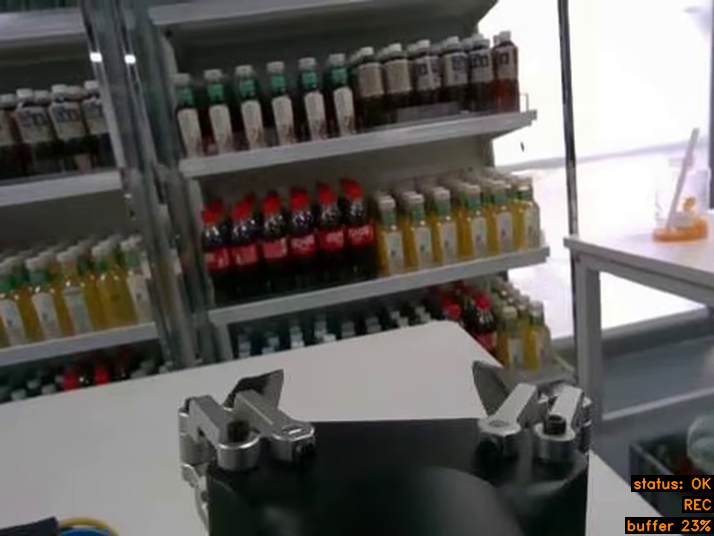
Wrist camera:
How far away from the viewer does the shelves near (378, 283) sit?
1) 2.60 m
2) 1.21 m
2) 1.21 m
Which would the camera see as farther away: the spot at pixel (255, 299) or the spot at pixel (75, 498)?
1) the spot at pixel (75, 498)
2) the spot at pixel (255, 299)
2) the spot at pixel (255, 299)
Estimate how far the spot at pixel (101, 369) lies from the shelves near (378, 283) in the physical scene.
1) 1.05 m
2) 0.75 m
2) 0.75 m
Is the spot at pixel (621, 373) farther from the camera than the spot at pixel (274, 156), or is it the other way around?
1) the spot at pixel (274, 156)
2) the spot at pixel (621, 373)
2) the spot at pixel (621, 373)
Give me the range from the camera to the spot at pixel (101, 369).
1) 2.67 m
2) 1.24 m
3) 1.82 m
2) 1.24 m
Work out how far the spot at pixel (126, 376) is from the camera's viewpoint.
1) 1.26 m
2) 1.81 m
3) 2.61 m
1) 1.26 m
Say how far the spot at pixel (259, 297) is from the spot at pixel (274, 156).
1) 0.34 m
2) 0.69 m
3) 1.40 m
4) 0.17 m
1) 0.34 m
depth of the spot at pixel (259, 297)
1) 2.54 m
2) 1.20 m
2) 1.20 m
